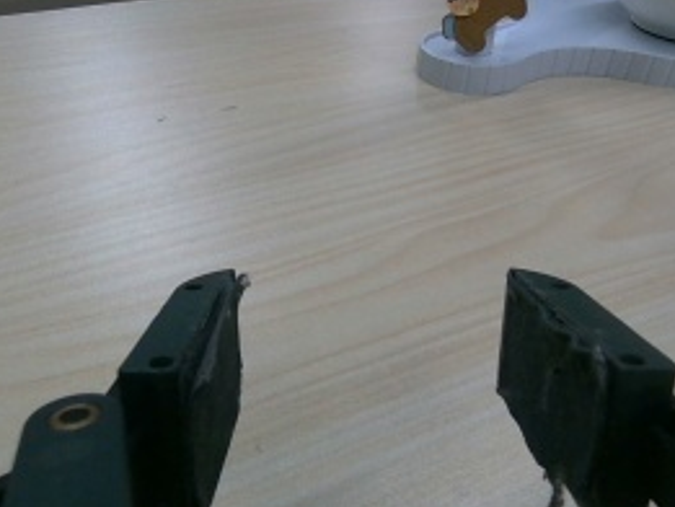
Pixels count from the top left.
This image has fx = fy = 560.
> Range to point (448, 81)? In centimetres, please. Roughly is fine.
29
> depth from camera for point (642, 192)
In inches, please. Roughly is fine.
9
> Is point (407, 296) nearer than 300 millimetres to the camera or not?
Yes
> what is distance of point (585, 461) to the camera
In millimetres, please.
74
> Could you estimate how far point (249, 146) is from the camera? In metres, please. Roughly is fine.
0.25
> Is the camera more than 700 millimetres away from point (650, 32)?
No
